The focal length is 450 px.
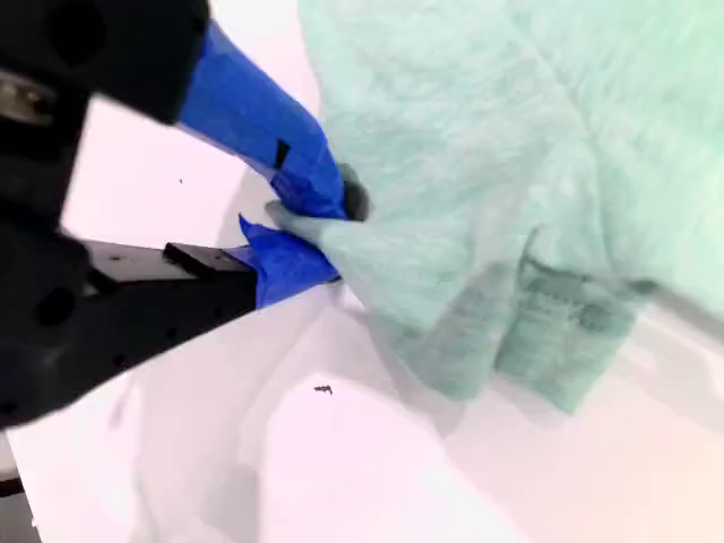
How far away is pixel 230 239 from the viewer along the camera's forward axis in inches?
6.23

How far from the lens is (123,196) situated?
0.216m

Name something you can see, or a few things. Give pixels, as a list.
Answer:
- cloth [509,170]
